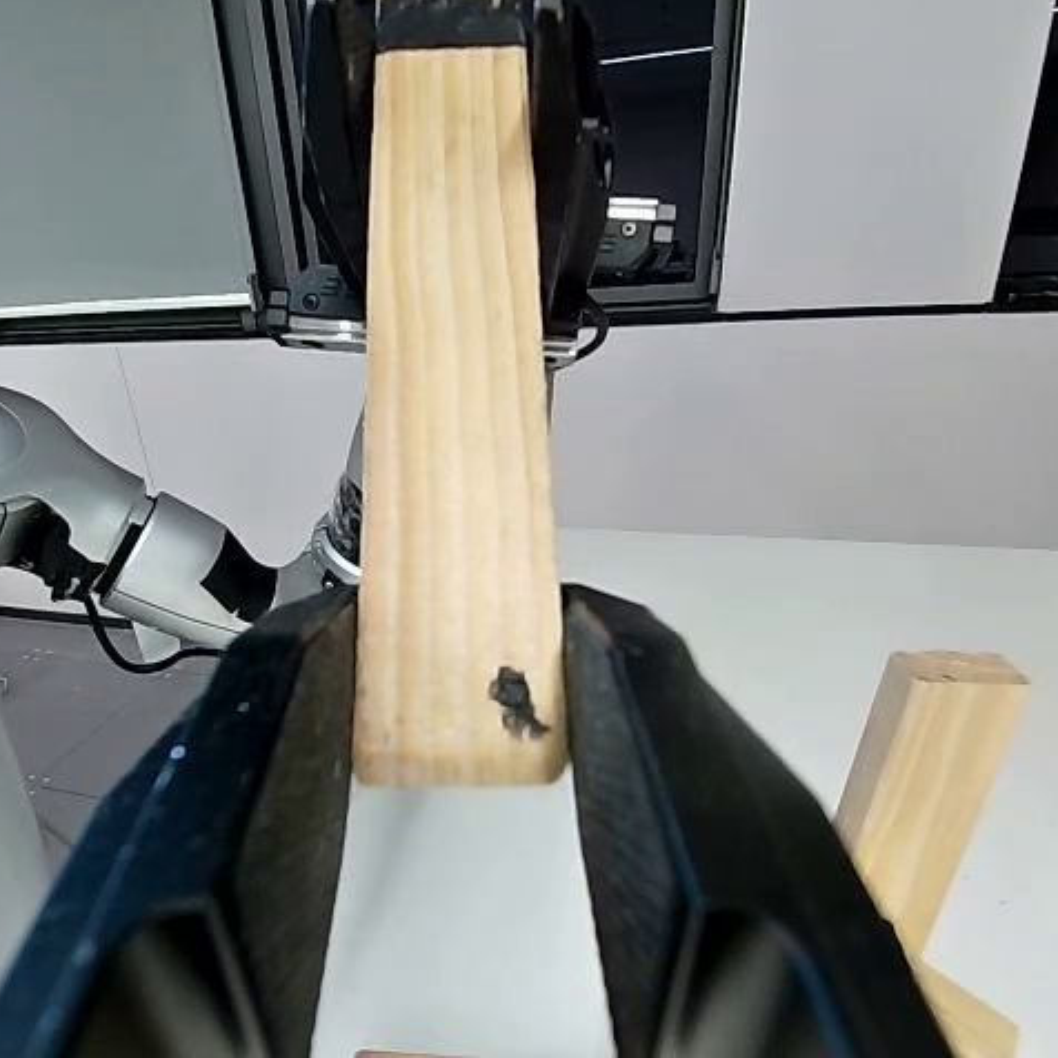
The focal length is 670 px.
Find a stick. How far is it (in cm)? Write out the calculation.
Position in the image: (452, 325)
Edges: (365, 416), (547, 416)
Apparent size = 547 - 365 = 182 px
Actual size ≈ 2.9 cm
Distance from the camera = focal length · actual size / apparent size = 670 · 2.9 / 182 = 10.7 cm
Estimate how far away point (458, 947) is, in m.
0.386
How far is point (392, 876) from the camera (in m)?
0.434
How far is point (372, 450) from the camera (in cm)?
10.7
